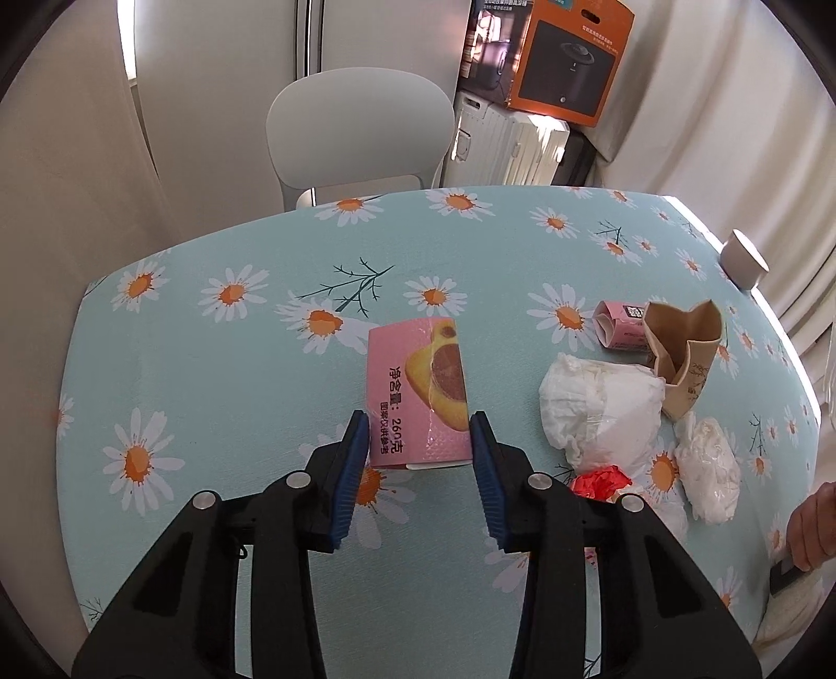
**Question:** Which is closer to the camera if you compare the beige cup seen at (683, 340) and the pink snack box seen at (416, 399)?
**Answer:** pink snack box

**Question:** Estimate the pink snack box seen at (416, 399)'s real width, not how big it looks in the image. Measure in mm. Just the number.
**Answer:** 41

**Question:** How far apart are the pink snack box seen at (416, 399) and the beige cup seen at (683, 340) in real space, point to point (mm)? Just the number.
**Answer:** 169

